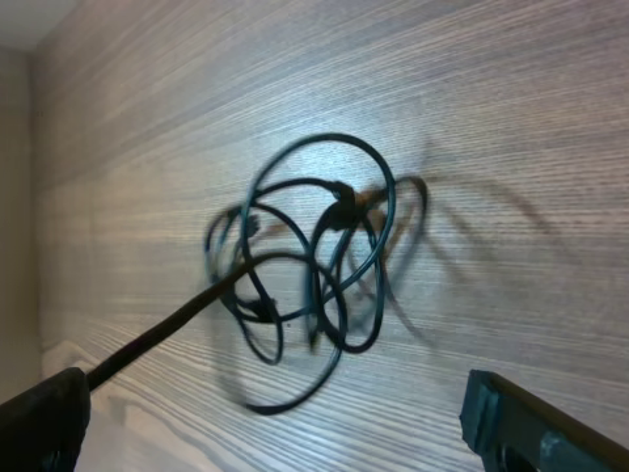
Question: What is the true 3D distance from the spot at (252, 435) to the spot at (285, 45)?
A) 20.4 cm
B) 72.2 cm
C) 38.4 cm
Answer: C

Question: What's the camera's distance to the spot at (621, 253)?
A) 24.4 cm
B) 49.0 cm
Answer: A

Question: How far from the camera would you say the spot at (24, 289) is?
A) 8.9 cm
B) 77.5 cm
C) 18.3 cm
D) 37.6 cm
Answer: B

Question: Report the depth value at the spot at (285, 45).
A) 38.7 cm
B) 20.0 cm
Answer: A

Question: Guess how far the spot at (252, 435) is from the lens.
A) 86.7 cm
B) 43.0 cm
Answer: B

